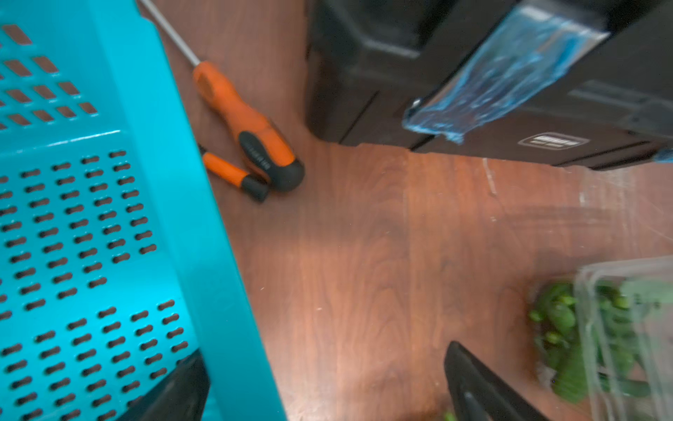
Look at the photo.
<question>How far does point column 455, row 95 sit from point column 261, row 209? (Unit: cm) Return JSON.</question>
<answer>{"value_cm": 14.0}</answer>
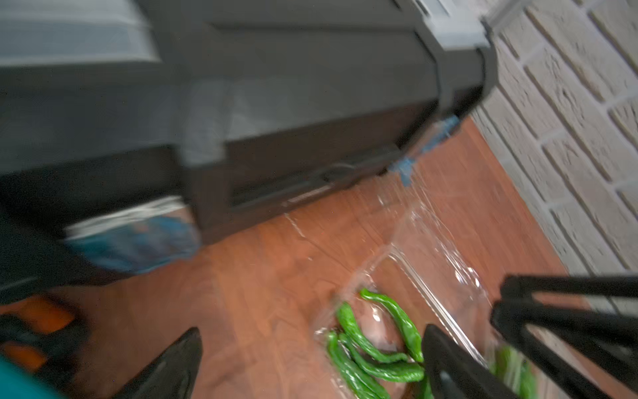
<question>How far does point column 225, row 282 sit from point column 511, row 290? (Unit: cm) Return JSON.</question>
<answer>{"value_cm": 23.3}</answer>
